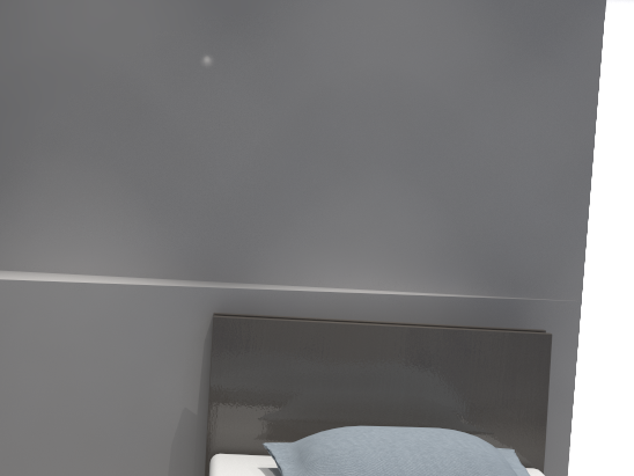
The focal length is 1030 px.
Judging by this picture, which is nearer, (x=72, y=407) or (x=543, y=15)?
(x=72, y=407)

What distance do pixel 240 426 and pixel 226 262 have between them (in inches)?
20.8

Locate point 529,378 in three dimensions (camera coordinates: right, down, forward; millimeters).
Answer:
(642, 425, 3162)

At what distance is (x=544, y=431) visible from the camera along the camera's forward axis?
317 centimetres

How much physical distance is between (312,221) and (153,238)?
0.51 meters

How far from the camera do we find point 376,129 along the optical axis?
3.28 metres

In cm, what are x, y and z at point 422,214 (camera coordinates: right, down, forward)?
(34, -7, 332)

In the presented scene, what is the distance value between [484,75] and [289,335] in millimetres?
1036

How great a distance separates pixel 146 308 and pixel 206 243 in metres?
0.30

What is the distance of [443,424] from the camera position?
3140 mm

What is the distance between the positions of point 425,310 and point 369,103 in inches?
26.8

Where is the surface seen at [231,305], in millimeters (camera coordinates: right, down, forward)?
(-263, 207, 3154)

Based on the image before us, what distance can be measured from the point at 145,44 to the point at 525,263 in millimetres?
1405

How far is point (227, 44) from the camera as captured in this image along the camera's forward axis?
10.6ft

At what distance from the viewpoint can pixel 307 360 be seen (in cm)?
309

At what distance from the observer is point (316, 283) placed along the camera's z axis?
10.8 feet

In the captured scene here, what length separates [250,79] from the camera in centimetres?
323

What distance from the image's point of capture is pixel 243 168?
3.25 meters

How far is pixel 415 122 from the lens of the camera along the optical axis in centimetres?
329

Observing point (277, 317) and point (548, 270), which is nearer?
point (277, 317)

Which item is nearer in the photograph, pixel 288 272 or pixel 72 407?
pixel 72 407
